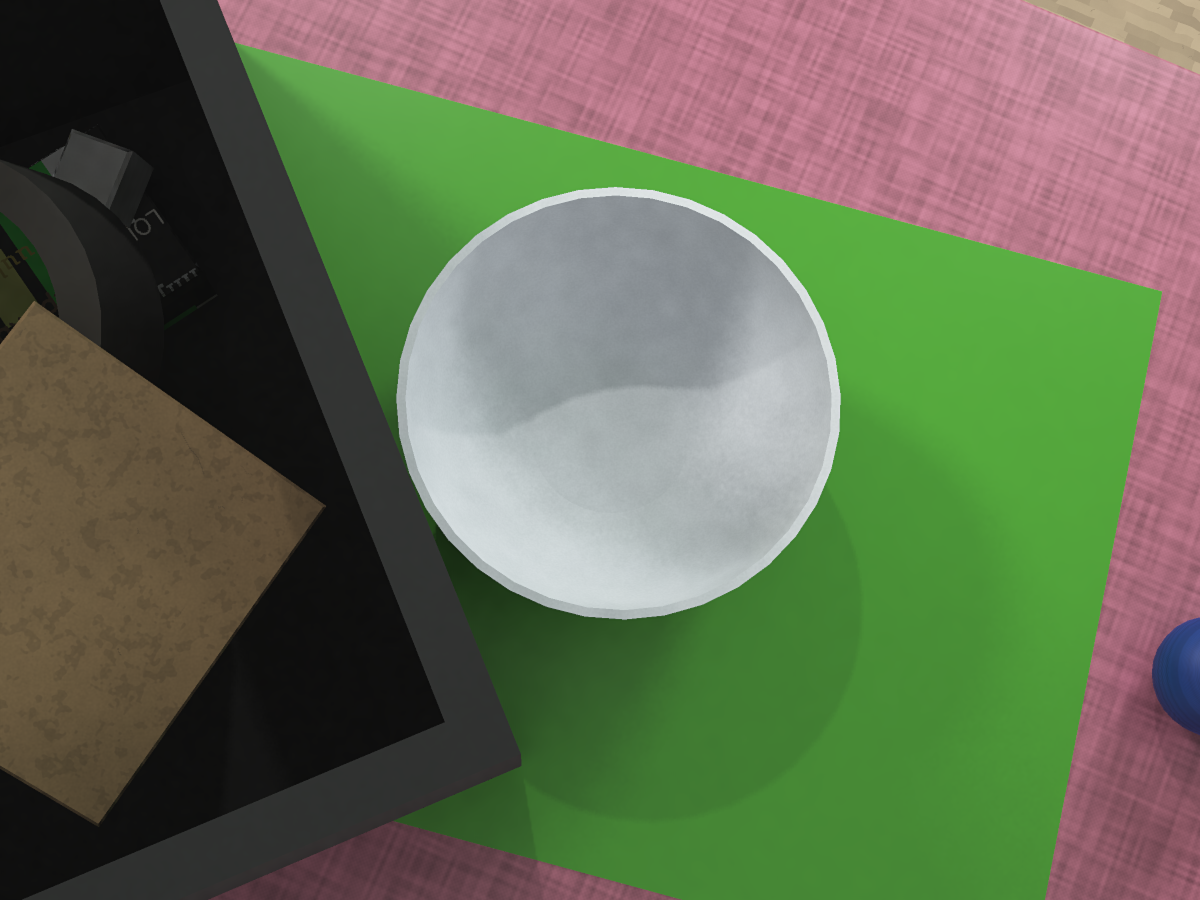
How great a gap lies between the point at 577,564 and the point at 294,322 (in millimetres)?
217

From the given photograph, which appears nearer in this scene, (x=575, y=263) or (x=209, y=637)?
(x=209, y=637)

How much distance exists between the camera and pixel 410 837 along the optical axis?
1.775 feet

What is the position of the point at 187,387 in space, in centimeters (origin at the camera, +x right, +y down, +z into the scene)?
(-15.1, -2.3, 56.8)

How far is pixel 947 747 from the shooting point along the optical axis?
0.557m

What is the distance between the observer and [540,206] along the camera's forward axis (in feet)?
1.729

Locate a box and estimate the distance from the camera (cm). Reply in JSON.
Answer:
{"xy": [117, 560], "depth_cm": 39.3}

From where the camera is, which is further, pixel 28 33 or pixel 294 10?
pixel 294 10

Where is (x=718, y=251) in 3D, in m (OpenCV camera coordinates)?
(0.042, -0.070, 0.545)

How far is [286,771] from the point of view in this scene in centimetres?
54.1

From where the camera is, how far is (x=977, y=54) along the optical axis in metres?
0.615

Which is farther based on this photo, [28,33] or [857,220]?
[857,220]

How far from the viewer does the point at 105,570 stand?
0.392 m

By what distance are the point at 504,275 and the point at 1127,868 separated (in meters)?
0.306

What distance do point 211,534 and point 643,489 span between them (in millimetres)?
203

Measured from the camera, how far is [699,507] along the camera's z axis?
1.845 ft

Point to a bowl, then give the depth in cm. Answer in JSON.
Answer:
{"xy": [618, 403], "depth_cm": 57.3}

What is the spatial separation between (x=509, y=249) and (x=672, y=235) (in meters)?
0.058

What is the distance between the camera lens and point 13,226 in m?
0.547
